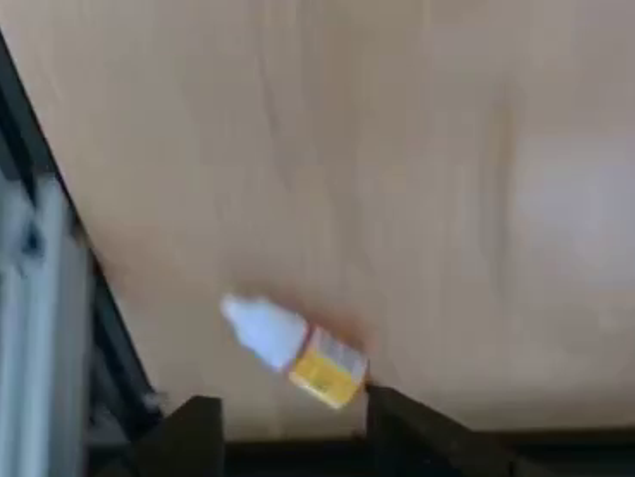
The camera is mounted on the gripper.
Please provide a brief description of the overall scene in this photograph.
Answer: A small bottle with a white top and a partly yellow label lies on its side on a light wood-toned surface. Dark gripper parts are visible along the bottom edge, and a grey metallic structure stands at the left. The image is somewhat blurry.
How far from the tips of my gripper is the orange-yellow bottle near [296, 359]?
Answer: 8.2 cm
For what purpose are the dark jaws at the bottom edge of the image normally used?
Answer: Gripping and picking up objects
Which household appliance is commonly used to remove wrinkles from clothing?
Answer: An iron
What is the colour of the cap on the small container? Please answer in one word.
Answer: White
